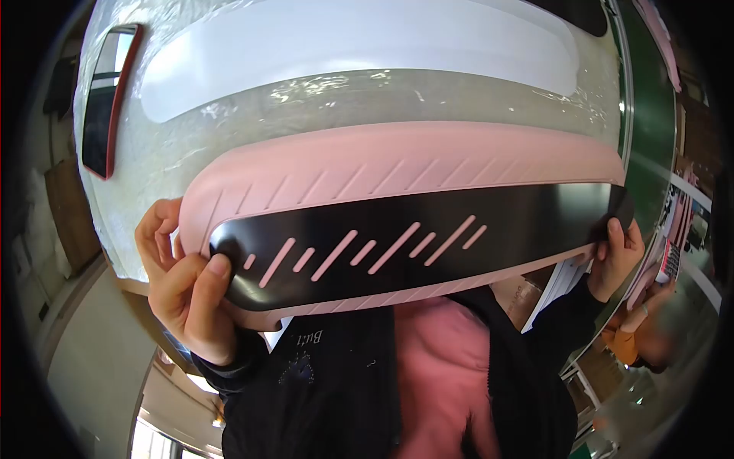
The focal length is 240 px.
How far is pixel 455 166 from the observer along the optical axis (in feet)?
0.414

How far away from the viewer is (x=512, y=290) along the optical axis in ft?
3.144

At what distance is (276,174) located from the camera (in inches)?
4.52

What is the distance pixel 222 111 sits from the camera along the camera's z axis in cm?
13.2

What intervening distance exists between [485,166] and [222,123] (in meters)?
0.185

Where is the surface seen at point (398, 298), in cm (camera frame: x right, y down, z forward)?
(2.1, 5.8, 18.5)

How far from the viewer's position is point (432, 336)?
219 millimetres

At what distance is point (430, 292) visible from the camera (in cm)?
18.8

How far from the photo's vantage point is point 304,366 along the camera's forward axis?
188 mm

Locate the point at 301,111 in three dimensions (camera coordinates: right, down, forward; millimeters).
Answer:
(-50, -80, 145)

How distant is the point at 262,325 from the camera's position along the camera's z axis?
17.9cm

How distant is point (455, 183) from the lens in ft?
0.433

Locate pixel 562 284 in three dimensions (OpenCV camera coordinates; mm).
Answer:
(413, 126, 379)
